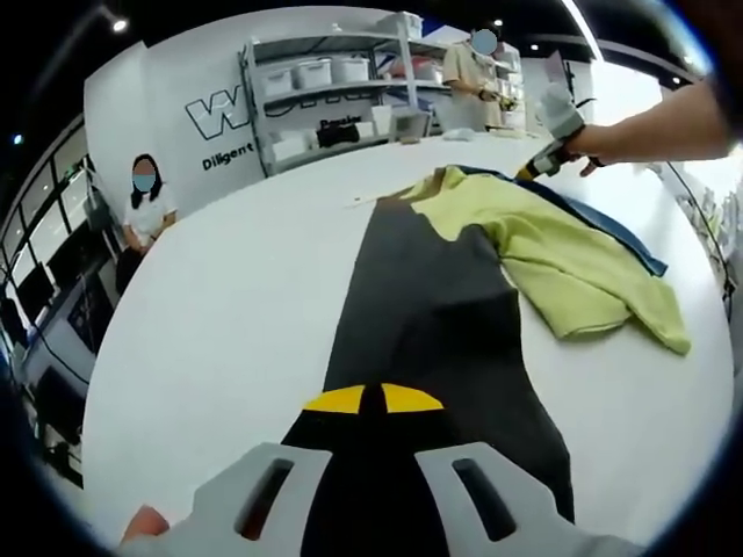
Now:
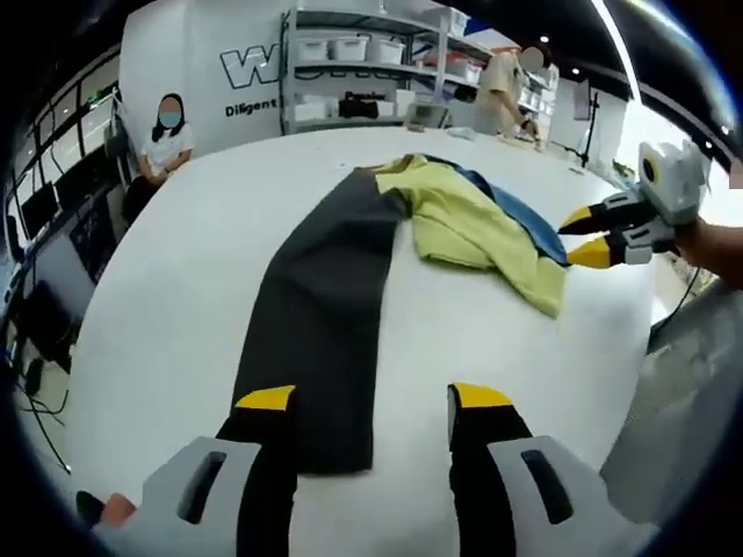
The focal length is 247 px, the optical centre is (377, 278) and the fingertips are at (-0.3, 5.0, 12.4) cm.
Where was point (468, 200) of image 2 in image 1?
[560, 221]
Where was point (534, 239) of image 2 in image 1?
[640, 257]
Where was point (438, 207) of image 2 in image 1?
[530, 240]
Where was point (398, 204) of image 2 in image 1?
[487, 248]
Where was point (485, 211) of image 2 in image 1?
[584, 233]
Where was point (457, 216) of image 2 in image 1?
[557, 249]
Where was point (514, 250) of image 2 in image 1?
[636, 280]
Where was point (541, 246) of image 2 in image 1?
[646, 263]
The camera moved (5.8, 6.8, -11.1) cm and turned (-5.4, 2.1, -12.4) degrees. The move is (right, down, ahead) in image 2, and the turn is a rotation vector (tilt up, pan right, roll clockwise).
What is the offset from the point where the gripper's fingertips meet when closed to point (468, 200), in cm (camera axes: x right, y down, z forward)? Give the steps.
In image 1: (560, 221)
Lens distortion: too large to triangulate
Depth by eye ~ 29.6 cm
Right of the camera ~ 11.9 cm
Down from the camera ~ -10.2 cm
From the fingertips = (right, down, depth) - fingertips = (11.9, -10.2, 29.6) - (-0.3, 5.0, 12.4) = (12.2, -15.2, 17.2) cm
Is that point where the fingertips would close? no
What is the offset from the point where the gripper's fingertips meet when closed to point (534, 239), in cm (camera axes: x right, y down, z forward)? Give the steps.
In image 1: (640, 257)
Lens distortion: too large to triangulate
Depth by eye ~ 25.1 cm
Right of the camera ~ 19.0 cm
Down from the camera ~ -4.7 cm
From the fingertips = (right, down, depth) - fingertips = (19.0, -4.7, 25.1) - (-0.3, 5.0, 12.4) = (19.3, -9.7, 12.7) cm
Is that point where the fingertips would close? no
